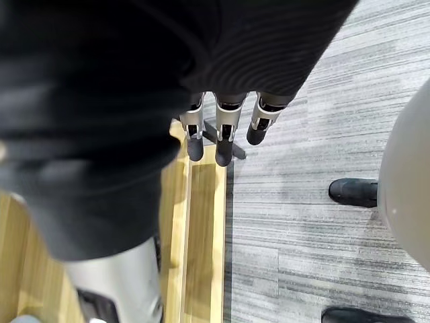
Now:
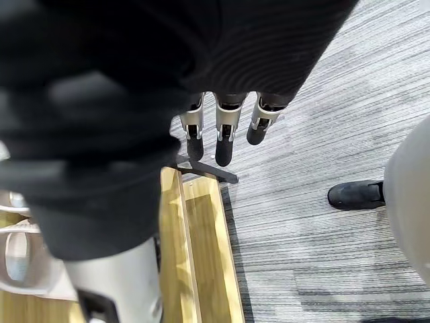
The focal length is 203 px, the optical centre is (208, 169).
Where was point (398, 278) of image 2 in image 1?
[375, 276]
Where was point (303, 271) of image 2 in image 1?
[287, 252]
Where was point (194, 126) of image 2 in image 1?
on the gripper
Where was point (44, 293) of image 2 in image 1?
hidden
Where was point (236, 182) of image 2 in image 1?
[244, 158]
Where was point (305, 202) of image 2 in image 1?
[305, 190]
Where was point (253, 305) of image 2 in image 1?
[234, 273]
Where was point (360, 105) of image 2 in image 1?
[386, 103]
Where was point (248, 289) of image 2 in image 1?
[232, 259]
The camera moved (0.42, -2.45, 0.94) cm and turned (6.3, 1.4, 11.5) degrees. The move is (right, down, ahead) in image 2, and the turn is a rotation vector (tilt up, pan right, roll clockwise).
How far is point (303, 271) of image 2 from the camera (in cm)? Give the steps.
Same point in image 1: (287, 252)
Lens distortion: small
Corrected for the turn = (287, 252) rotated by (-6.3, -1.4, -11.5) degrees = (303, 260)
Shift in y = 260 − 271 = -11 px
Pixels from centre = 260 − 169 = 91 px
Depth = (focal length × move down − pixels from centre × move ahead) ÷ shift = (203 × (-2.45) − 91 × 0.94) ÷ (-11) = (-497.35 − 85.54) ÷ (-11) = -582.89 ÷ (-11) = 53.0 cm
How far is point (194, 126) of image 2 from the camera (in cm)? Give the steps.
Same point in image 1: it moves with the camera, so can't triangulate
Estimated depth ≈ 13.6 cm
